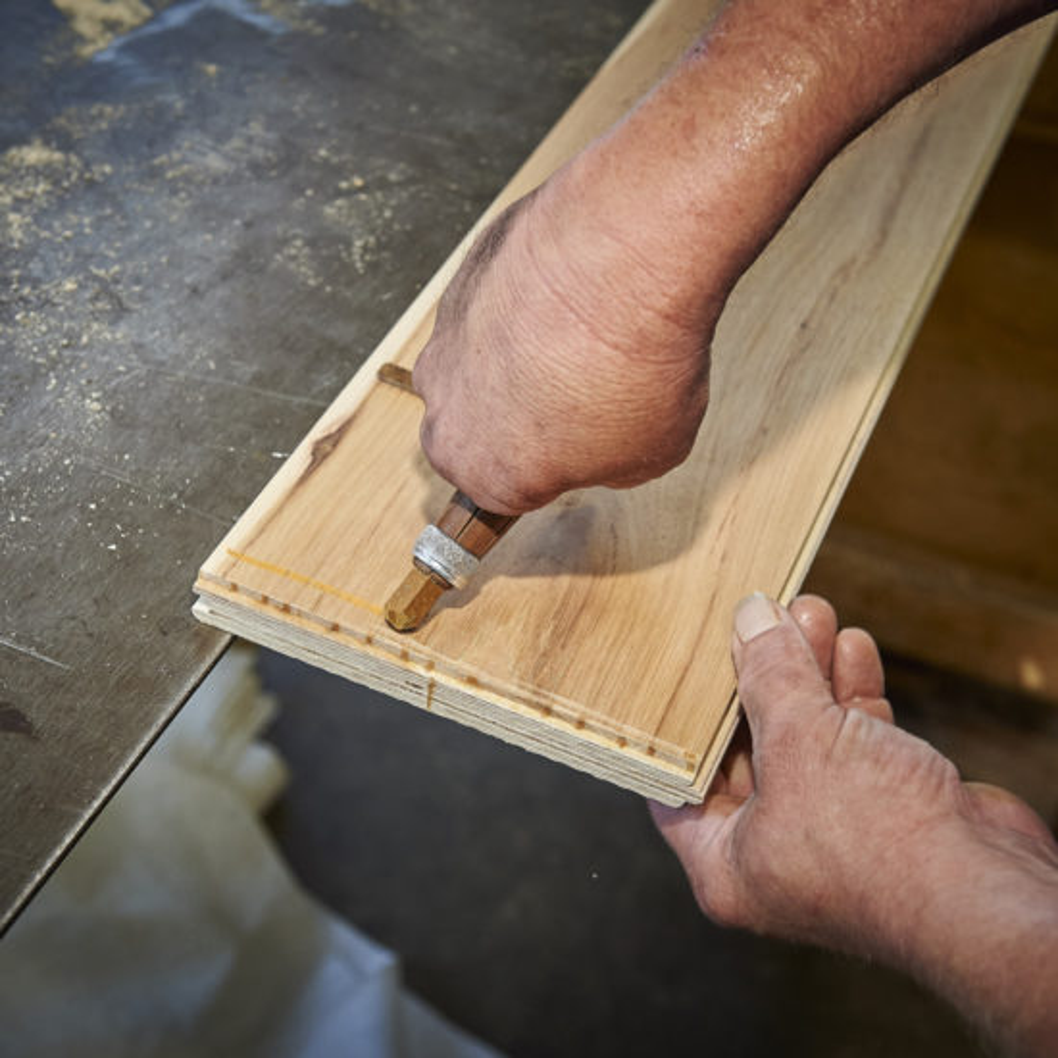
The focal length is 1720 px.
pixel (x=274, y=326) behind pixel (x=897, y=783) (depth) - 0.15 metres
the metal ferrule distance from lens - 0.59 metres
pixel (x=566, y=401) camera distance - 0.55 metres
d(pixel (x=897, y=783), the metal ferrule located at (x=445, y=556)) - 0.17 metres
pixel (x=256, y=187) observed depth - 0.80 metres
